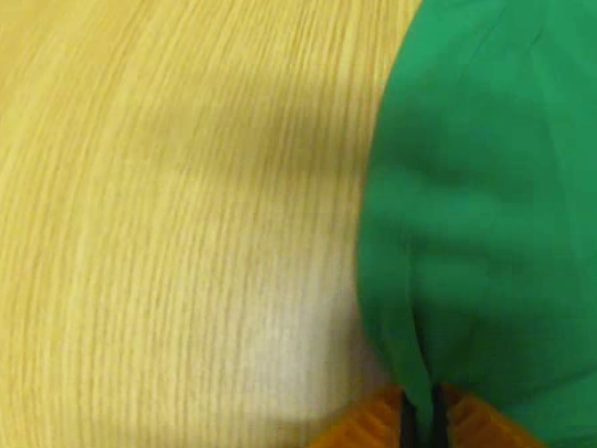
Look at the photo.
### What's the z-distance of pixel x=166, y=87 from the camera? (in cm) Tell me briefly.
18.0 cm.

### Of pixel x=84, y=75 and pixel x=150, y=243, is the latter farther from the camera?
No.

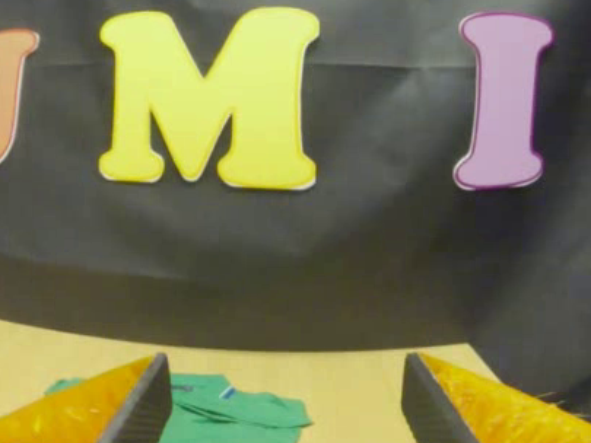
### What's the z-distance of pixel x=31, y=299 from the camera? (in cm) Tell me briefly.
78.0 cm.

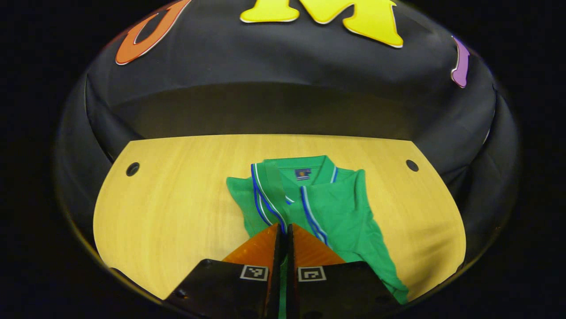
### What's the z-distance of pixel x=309, y=252 from the camera? (in cm) Tell me briefly.
7.9 cm.

